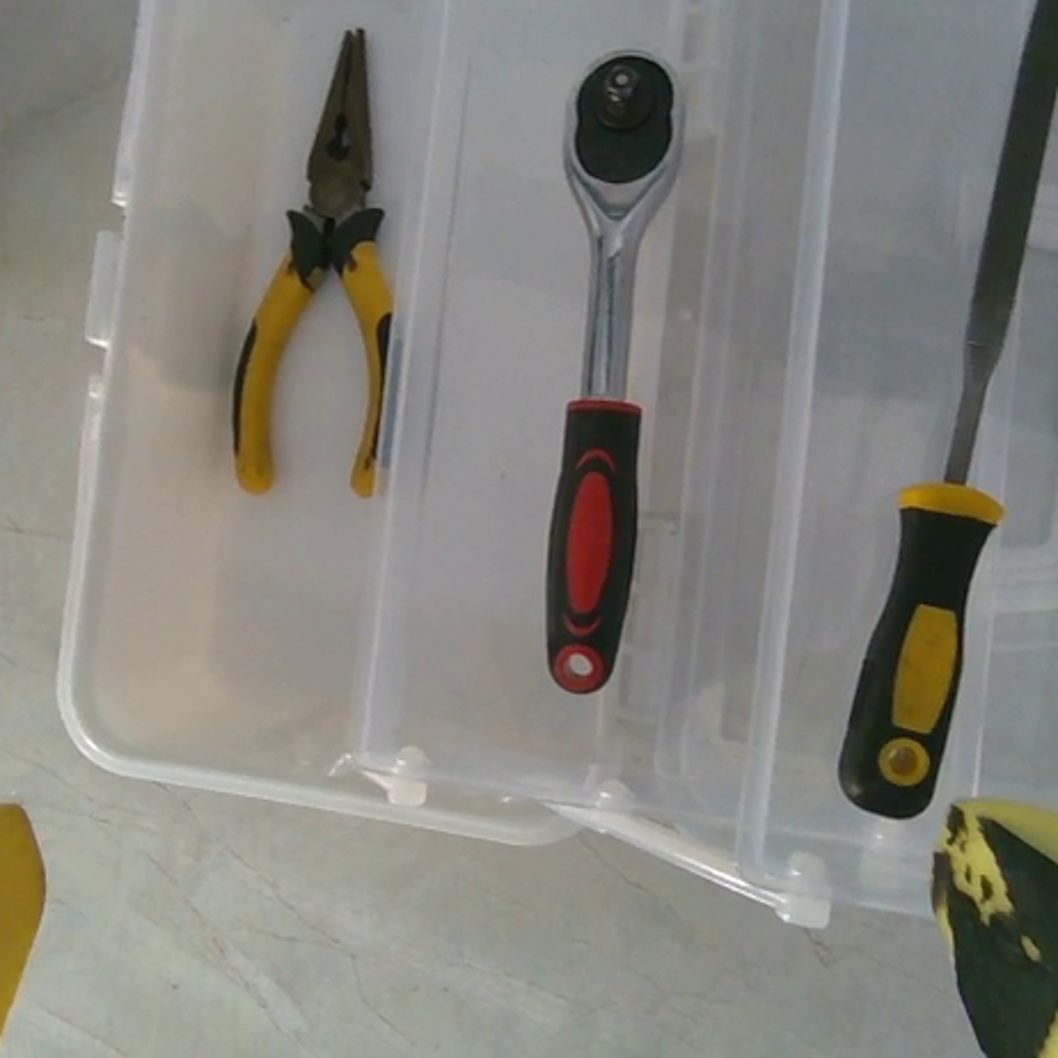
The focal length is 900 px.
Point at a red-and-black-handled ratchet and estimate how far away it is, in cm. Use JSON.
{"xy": [626, 113], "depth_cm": 20.7}
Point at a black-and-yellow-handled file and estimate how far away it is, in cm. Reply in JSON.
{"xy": [889, 761], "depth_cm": 15.8}
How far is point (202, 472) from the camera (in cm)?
31.0
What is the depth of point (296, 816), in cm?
30.8
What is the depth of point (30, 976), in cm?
32.5
